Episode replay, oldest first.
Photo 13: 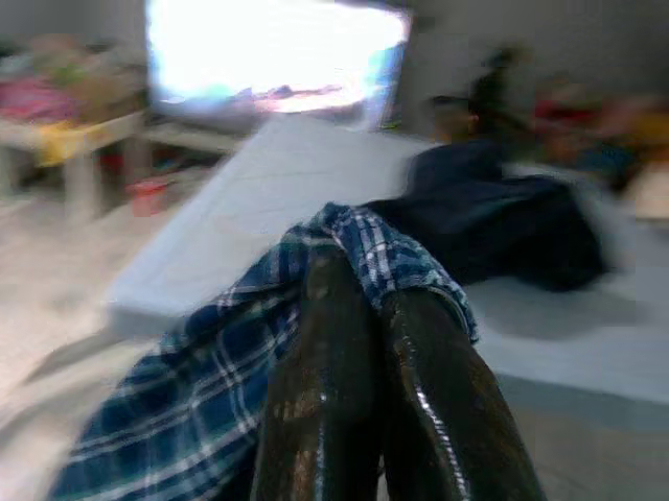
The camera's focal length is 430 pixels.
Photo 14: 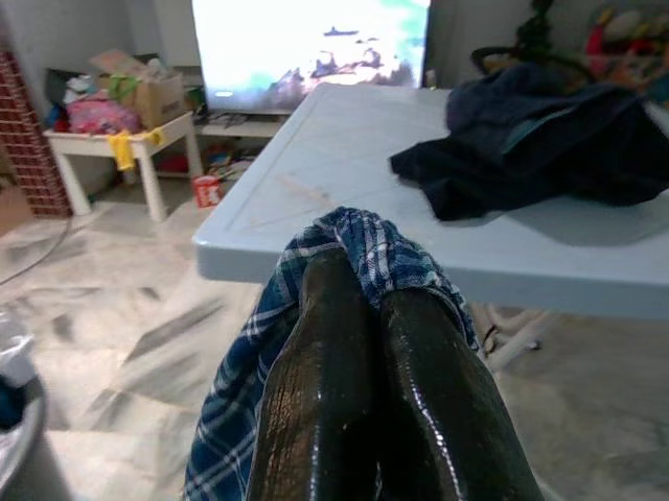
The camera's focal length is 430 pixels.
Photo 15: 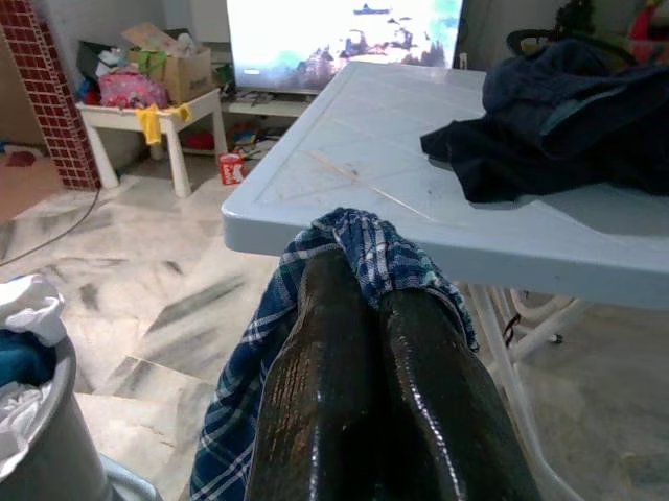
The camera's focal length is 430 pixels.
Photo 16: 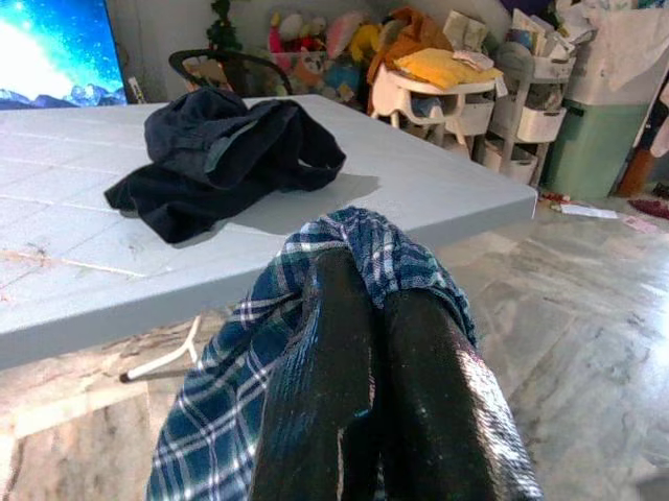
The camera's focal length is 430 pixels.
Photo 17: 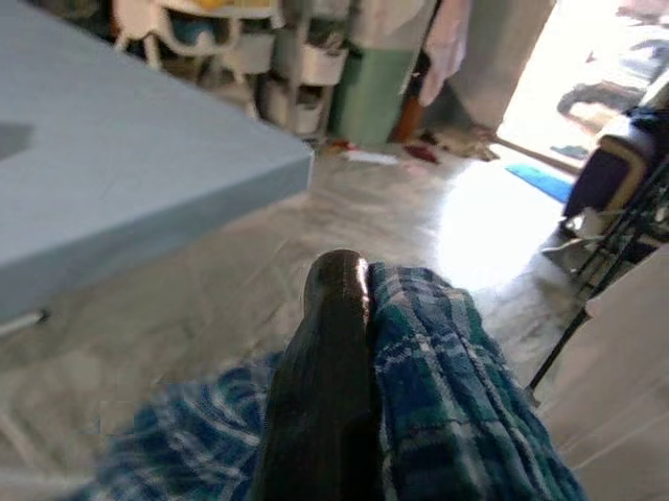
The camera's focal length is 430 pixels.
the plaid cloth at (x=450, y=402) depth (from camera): 62 mm.
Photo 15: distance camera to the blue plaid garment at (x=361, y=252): 80 mm.
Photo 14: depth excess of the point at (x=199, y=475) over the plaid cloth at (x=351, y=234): 42 mm.
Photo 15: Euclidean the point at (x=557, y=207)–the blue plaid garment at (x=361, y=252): 428 mm.
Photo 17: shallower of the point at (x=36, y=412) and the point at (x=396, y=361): The point at (x=396, y=361).
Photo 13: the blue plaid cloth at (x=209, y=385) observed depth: 117 mm.
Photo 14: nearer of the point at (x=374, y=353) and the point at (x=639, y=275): The point at (x=374, y=353).
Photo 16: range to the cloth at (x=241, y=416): 123 mm.
